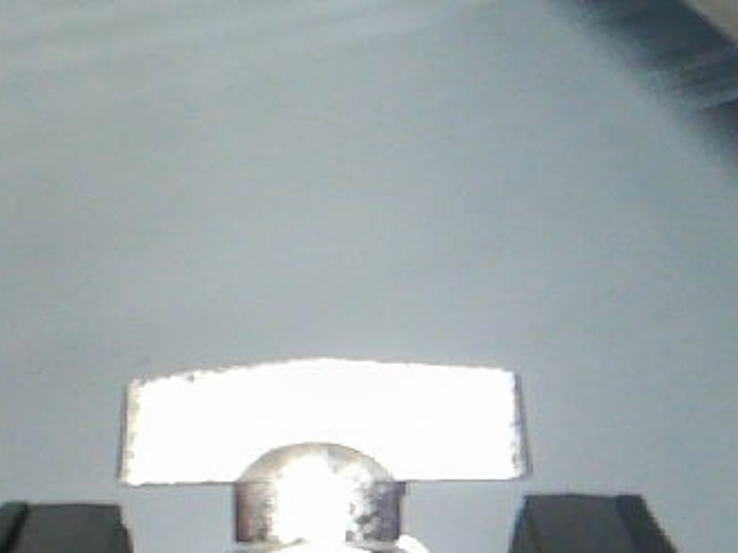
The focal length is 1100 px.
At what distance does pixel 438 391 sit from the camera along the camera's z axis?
0.153m

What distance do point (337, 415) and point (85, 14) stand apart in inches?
103.33

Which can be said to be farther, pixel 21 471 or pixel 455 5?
pixel 455 5

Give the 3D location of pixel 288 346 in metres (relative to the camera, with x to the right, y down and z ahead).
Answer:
(-0.120, 0.105, 1.645)

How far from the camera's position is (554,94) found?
2.237m

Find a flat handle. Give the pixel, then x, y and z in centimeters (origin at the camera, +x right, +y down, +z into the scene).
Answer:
(324, 420), at (-0.6, 1.8, 14.1)

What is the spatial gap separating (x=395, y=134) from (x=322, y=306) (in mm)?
547

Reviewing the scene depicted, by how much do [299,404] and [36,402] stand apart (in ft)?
4.980

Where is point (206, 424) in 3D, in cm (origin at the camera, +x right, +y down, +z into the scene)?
(-2.2, 2.0, 14.7)

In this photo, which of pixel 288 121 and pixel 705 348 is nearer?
pixel 705 348

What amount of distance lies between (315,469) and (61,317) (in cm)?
166.9

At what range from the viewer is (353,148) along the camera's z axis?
2114 mm

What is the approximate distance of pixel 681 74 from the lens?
2307 mm

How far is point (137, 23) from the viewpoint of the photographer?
2.557m

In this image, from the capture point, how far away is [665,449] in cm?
152.2

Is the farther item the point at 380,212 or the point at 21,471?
the point at 380,212

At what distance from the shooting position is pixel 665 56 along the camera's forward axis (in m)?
2.367

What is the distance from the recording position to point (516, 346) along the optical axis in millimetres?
1669
